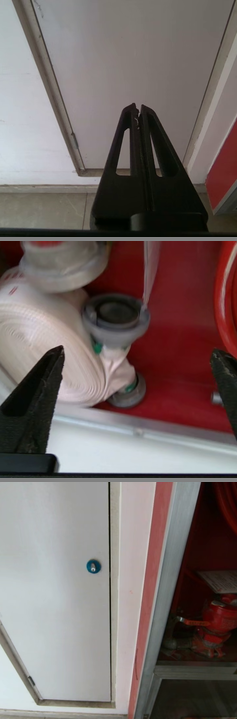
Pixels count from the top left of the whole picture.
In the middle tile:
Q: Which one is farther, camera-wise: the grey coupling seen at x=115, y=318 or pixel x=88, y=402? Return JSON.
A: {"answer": "pixel x=88, y=402"}
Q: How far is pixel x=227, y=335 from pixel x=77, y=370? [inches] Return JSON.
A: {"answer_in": 9.7}
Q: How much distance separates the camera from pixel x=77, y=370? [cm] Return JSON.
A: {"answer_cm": 38.4}
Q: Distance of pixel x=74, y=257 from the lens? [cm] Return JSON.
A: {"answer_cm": 23.4}
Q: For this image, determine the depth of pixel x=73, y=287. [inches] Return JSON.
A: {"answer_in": 9.6}
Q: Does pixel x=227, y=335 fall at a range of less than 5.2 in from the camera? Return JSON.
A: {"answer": false}
